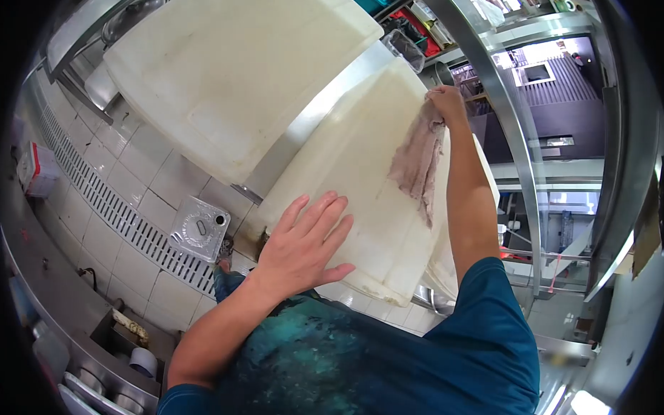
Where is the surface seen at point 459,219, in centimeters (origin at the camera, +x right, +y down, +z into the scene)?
(19.8, 1.9, 30.1)

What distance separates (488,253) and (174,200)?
1.299 m

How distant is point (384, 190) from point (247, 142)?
22.3 cm

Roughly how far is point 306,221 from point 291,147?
282 mm

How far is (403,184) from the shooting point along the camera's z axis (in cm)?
37.6

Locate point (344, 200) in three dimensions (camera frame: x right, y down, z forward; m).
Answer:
(0.016, -0.009, 0.295)

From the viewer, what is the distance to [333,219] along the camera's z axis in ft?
0.903

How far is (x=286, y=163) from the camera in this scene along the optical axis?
489 millimetres

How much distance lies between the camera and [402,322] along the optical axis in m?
1.938

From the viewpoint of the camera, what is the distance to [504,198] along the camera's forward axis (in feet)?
10.439

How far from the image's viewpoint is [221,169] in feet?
0.786

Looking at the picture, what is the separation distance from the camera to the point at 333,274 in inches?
11.78

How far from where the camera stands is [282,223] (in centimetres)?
26.3

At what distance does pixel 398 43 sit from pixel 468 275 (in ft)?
6.061

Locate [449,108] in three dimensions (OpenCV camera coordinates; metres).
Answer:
(0.224, -0.191, 0.347)

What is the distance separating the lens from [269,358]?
0.221 metres
